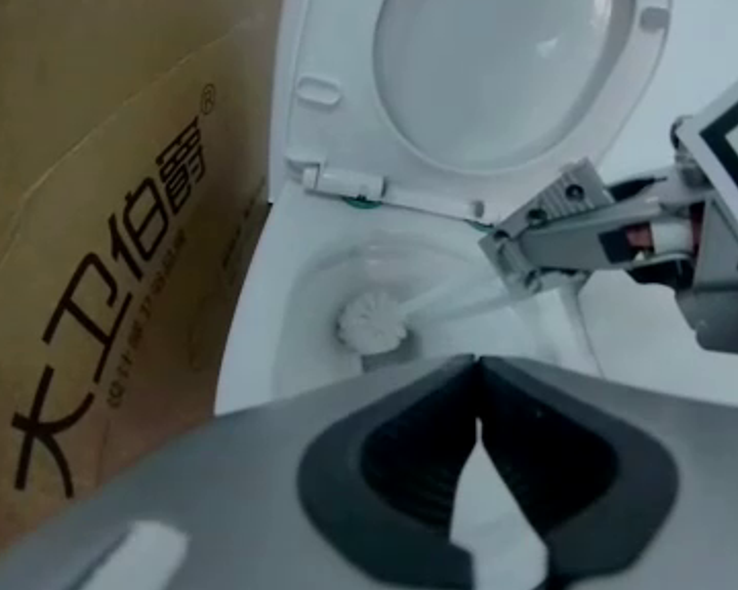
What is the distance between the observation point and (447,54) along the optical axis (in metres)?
0.224

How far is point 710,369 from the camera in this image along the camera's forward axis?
42.2cm

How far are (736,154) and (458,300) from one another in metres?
0.393

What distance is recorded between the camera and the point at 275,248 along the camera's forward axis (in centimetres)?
32.2

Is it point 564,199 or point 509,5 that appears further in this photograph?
point 509,5

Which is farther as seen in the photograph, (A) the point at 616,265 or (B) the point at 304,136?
(B) the point at 304,136

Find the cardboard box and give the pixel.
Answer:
(11, 296)

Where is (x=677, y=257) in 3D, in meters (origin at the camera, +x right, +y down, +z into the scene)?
(0.155, -0.009, 0.108)

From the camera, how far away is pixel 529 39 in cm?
19.7

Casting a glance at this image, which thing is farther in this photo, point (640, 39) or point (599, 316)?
point (599, 316)

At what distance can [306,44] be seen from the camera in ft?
0.712

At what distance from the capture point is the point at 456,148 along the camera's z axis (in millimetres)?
304

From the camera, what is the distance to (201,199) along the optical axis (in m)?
0.379

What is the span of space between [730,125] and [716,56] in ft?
2.419

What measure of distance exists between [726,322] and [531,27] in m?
0.294

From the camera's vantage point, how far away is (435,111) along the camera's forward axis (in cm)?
27.3

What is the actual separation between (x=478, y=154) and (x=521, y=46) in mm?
130

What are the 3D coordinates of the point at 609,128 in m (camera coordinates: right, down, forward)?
(0.264, -0.179, 0.238)
